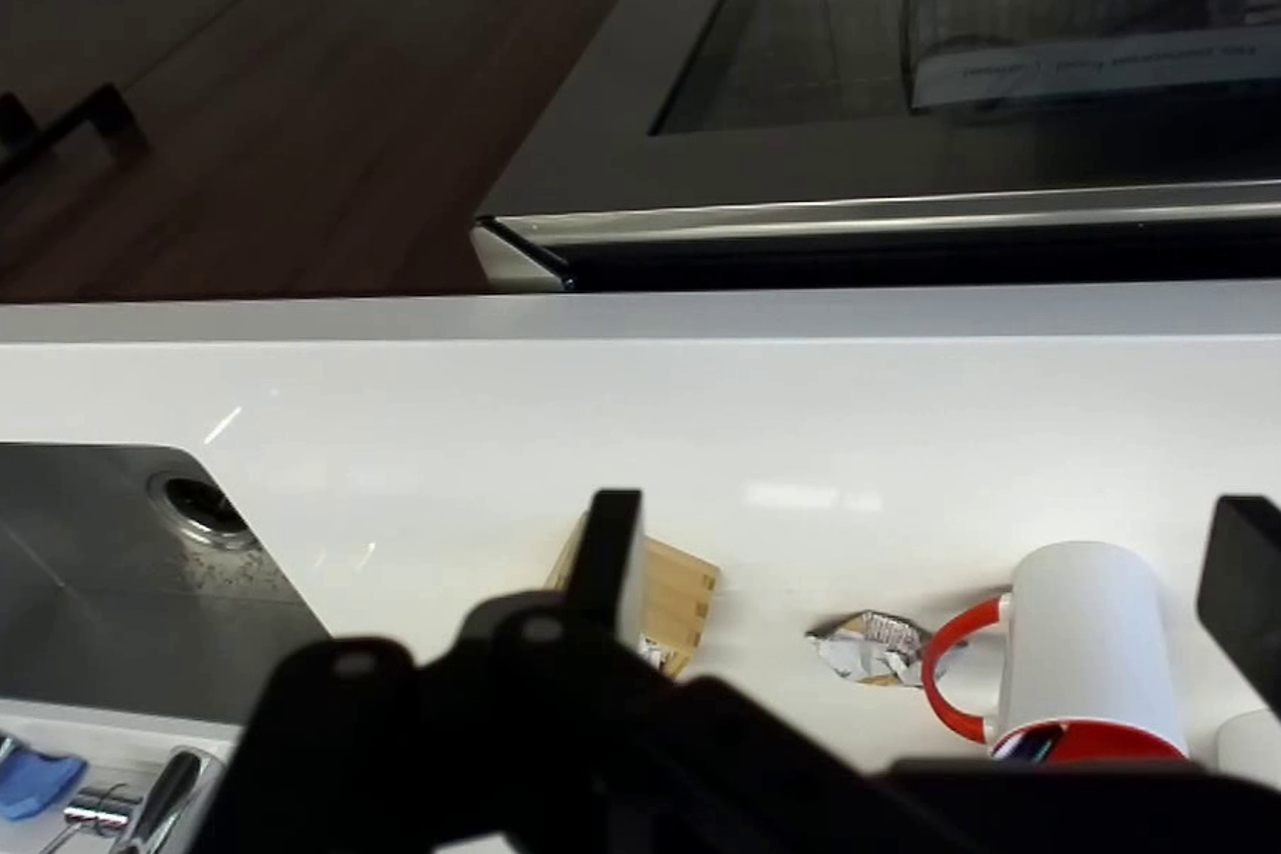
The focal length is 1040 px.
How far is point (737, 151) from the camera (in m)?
0.55
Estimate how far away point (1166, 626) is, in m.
0.58
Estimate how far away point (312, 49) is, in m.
0.94
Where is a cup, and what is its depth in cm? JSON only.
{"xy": [1086, 709], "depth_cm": 47.8}
